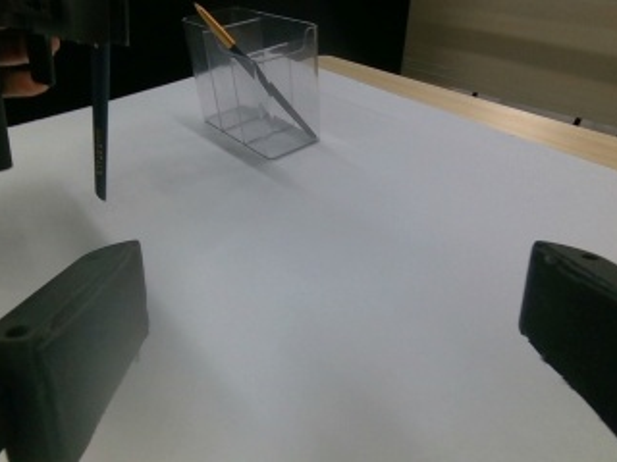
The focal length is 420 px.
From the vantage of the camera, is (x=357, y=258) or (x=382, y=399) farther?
(x=357, y=258)

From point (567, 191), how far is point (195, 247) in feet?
0.87

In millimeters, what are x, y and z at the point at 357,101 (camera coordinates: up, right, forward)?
(141, 53, 455)

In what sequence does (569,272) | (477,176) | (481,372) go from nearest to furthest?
(569,272) < (481,372) < (477,176)

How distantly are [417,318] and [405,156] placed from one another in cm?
17.5

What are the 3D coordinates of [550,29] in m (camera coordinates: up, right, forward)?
(0.571, 0.684, 1.196)

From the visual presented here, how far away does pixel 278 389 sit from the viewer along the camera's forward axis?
19.3cm

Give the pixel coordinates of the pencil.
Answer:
(99,116)

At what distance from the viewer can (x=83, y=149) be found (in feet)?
1.32

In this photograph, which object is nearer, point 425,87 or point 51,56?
point 51,56

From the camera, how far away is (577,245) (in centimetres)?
25.9

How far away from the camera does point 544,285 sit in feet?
0.29

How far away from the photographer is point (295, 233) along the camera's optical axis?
0.28 m

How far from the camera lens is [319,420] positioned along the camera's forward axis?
181mm

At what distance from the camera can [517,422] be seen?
0.18 m

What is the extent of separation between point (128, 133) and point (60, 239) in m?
0.17

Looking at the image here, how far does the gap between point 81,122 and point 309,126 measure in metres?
0.27

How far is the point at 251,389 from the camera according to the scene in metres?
0.19
